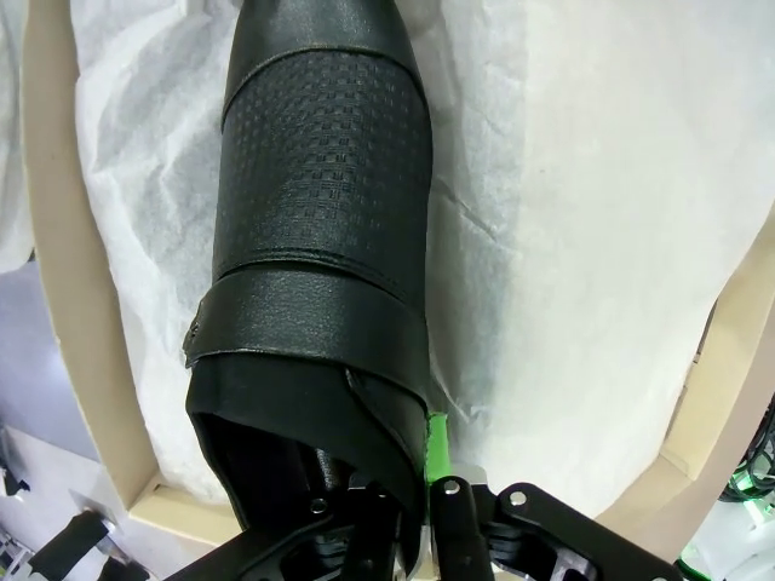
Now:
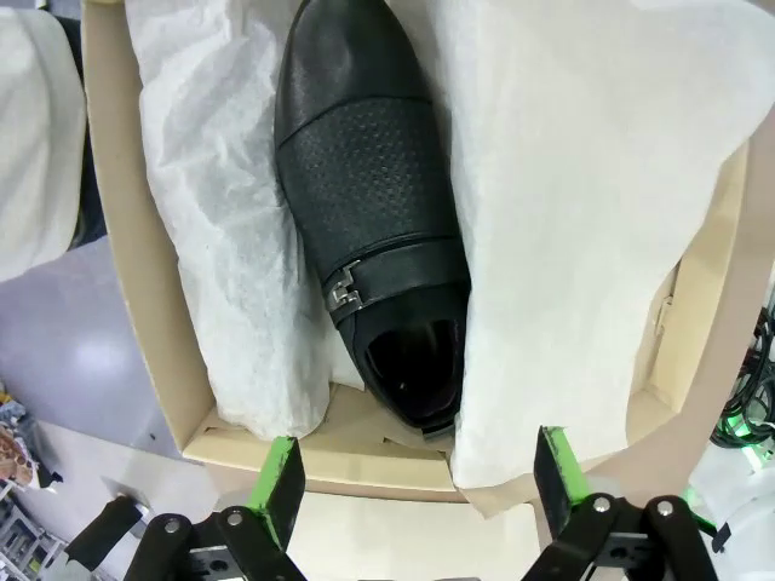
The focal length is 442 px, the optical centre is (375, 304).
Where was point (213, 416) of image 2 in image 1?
[159, 474]
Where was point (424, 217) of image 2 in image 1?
moved
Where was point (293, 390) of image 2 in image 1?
hidden
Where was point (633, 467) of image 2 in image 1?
[635, 533]
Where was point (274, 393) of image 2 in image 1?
hidden
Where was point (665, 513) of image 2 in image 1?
on the gripper
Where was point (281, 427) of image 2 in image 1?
hidden
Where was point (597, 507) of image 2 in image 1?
on the gripper
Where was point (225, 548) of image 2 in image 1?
on the gripper
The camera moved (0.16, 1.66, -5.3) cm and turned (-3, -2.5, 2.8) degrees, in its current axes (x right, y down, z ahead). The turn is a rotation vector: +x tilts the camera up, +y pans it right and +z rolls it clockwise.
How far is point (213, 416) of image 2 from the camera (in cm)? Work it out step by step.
Match in image 1: (159, 474)
Lens distortion: too large to triangulate
Estimated depth ≈ 29.0 cm
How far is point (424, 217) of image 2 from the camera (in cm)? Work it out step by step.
Match in image 1: it moved, so can't triangulate
Estimated depth ≈ 17.1 cm
